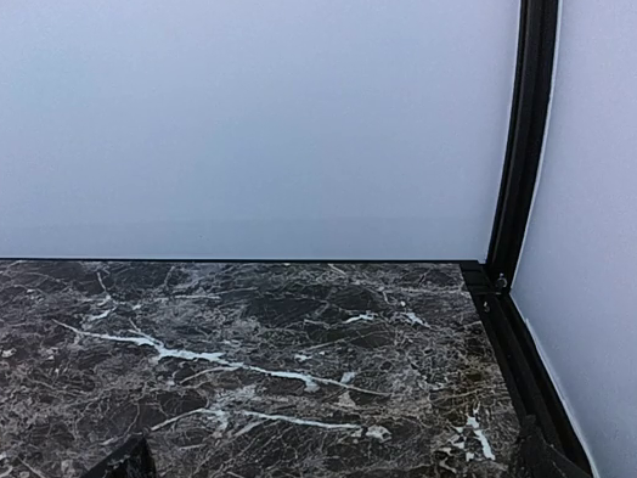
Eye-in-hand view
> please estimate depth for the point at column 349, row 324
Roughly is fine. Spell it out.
Thirty-six centimetres
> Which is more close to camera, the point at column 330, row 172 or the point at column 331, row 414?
The point at column 331, row 414
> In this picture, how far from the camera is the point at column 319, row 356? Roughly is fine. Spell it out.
Thirty-three centimetres
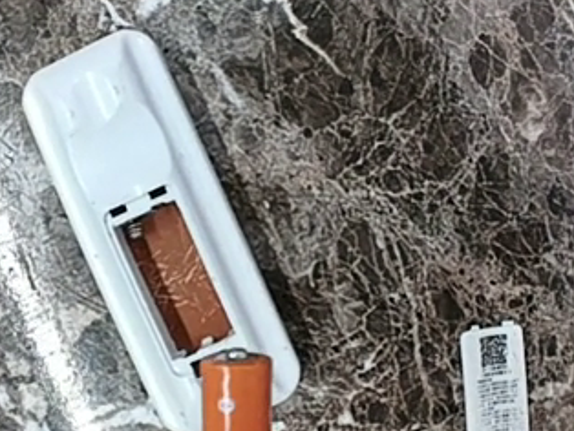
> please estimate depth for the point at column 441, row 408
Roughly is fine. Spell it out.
Twenty-one centimetres
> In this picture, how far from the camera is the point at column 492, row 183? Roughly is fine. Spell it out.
Twenty-one centimetres
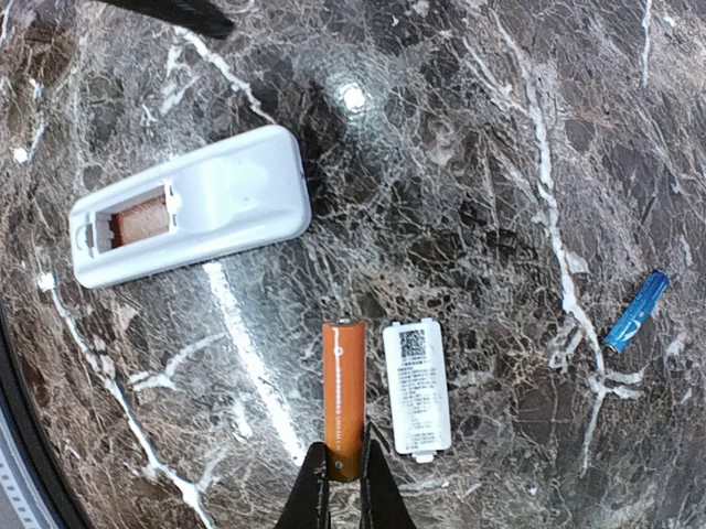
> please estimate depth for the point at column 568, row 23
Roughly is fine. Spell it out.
Fourteen centimetres
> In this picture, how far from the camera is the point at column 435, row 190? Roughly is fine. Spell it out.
Fifteen centimetres
